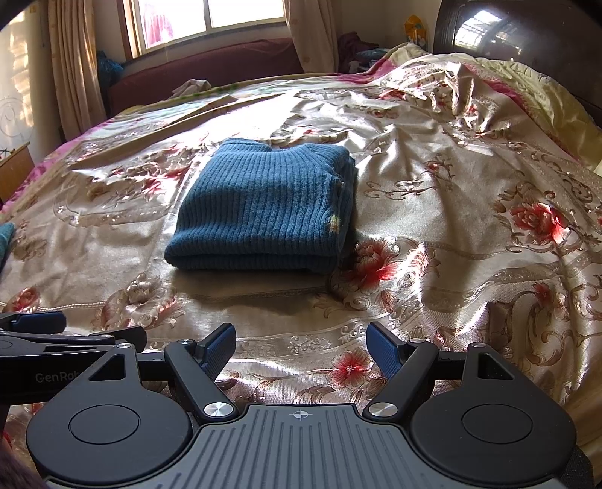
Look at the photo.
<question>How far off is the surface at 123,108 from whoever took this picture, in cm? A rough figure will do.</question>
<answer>171 cm.</answer>
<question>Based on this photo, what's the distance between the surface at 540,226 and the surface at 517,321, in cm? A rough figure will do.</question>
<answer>20 cm.</answer>
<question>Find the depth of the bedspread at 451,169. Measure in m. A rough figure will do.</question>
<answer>0.36 m.</answer>
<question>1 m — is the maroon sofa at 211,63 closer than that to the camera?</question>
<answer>No.</answer>
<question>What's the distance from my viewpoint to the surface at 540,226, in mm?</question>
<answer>252 mm.</answer>
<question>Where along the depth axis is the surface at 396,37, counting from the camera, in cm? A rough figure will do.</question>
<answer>141 cm.</answer>
